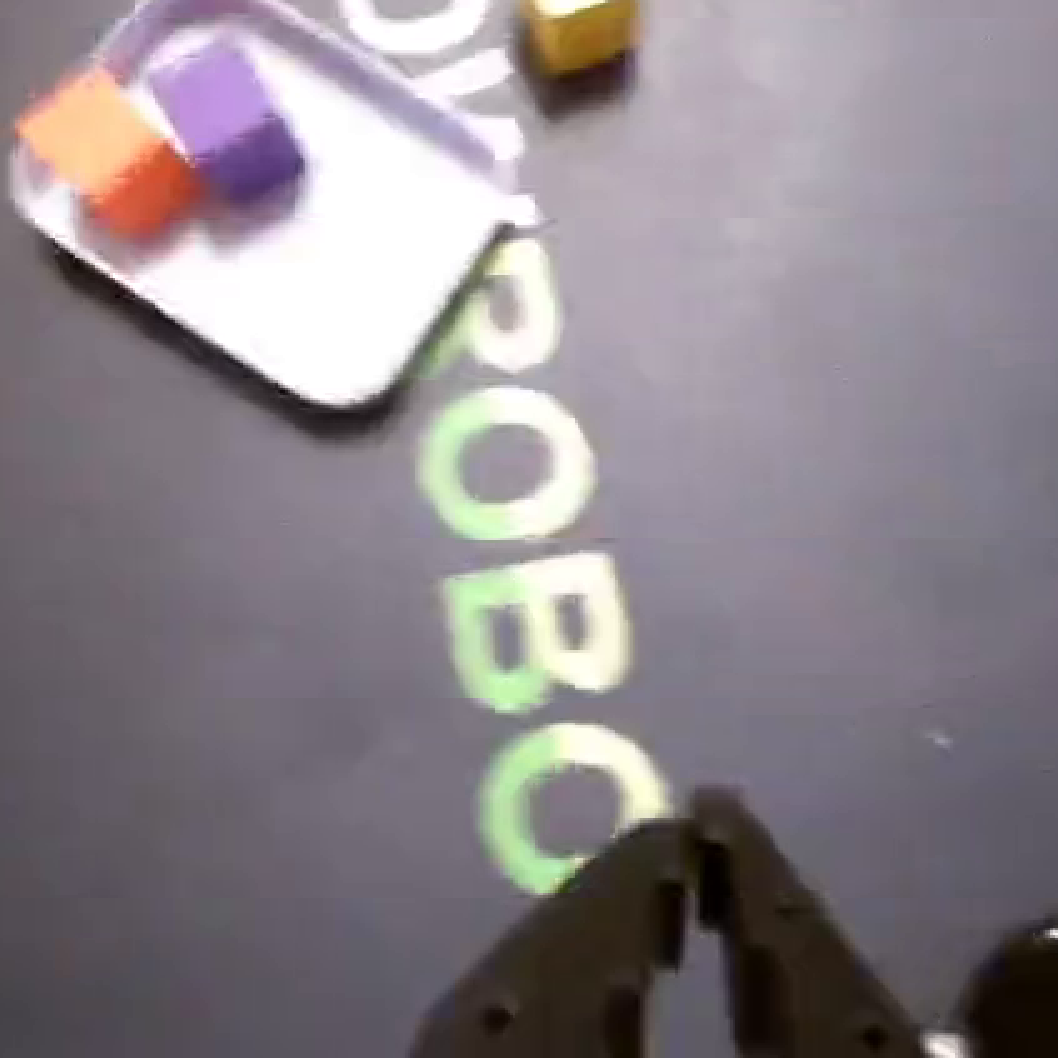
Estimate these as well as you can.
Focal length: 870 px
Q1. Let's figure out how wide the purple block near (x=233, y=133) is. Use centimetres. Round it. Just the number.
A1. 2

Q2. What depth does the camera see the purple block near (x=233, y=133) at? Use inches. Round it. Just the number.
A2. 8

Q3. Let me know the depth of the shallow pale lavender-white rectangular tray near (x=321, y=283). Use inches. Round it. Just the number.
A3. 9

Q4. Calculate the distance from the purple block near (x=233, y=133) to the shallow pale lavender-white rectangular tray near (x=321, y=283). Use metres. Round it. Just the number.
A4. 0.04

